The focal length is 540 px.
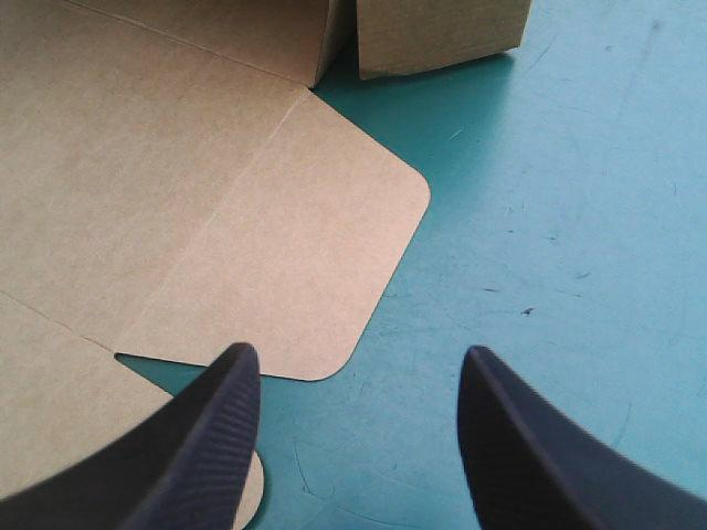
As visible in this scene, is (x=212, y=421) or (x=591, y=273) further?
(x=591, y=273)

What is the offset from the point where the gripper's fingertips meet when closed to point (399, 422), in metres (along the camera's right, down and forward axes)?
(0.019, 0.045, 0.109)

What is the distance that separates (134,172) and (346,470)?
189 millimetres

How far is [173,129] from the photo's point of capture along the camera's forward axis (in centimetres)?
31.0

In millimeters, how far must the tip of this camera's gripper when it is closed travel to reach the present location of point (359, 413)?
119

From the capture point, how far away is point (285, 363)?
0.244 m

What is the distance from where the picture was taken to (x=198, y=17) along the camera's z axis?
353 mm

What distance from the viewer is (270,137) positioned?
305 mm

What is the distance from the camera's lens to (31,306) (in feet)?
0.857

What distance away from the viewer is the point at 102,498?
6.4cm

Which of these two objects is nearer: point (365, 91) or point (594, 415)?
point (594, 415)

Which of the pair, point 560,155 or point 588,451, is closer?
point 588,451

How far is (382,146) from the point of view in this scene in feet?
0.983

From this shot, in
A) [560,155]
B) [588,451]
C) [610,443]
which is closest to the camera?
[588,451]

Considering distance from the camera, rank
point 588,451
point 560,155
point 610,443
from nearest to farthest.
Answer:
point 588,451 → point 610,443 → point 560,155

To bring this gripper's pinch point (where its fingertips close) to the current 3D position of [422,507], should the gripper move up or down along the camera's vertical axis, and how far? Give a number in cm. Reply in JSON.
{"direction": "down", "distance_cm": 7.3}

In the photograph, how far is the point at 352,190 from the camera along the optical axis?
28.7 centimetres

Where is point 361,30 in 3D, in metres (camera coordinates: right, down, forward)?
(0.005, -0.109, 0.284)

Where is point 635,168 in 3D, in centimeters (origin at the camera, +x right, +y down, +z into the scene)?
(14.9, -3.7, 28.9)

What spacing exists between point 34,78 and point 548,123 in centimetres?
30.4

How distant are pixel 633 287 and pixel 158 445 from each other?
0.785 ft

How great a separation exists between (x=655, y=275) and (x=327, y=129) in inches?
7.15

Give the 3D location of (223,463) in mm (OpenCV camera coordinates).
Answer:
(-22, 39, 95)

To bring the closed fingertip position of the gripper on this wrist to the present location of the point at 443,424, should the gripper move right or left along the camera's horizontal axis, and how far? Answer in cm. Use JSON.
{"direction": "right", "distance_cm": 3.7}

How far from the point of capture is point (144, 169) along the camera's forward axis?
29.7cm

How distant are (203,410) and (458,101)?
0.864 feet

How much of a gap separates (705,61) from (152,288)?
334 mm
